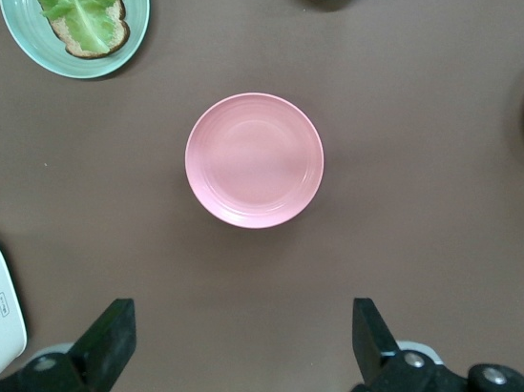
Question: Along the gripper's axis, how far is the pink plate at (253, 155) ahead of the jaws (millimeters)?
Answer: Close to 392 mm.

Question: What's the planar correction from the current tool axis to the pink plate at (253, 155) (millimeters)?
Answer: The gripper should go 13 mm to the left and 45 mm up.

